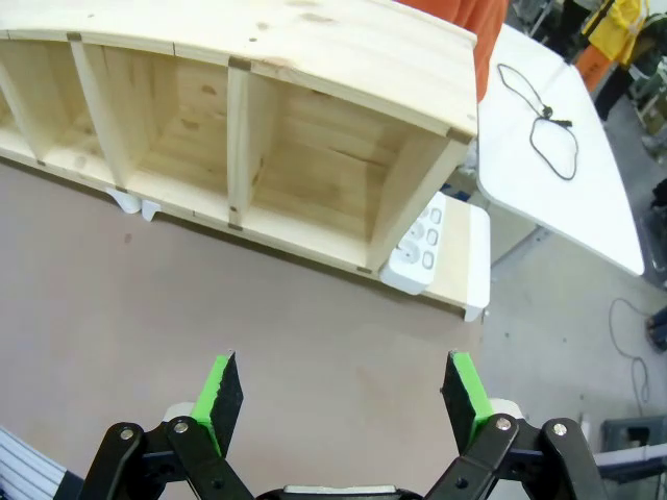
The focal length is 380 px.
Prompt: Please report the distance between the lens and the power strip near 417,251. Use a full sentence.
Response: From the viewpoint of this photo, the power strip near 417,251 is 52.6 centimeters away.

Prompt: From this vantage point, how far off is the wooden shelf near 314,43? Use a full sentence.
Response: The range from the camera to the wooden shelf near 314,43 is 29.5 centimeters.

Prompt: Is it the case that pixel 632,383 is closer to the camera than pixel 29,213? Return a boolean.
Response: false

